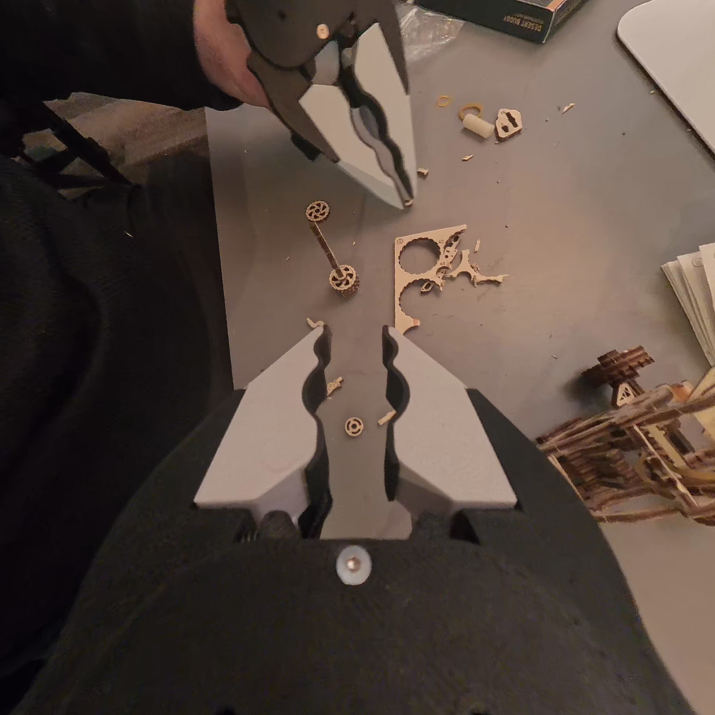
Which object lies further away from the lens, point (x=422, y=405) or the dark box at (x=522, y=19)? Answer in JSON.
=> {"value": "dark box at (x=522, y=19)"}
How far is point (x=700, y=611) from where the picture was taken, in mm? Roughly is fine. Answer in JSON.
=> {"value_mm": 153}
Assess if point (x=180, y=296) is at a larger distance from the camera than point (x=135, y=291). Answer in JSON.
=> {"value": true}
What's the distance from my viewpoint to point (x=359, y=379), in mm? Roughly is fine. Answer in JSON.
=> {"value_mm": 221}
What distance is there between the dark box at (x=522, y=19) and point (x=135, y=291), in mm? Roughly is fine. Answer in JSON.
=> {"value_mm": 409}
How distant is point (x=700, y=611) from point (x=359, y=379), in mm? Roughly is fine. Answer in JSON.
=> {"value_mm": 218}
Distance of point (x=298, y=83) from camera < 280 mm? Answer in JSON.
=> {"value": true}
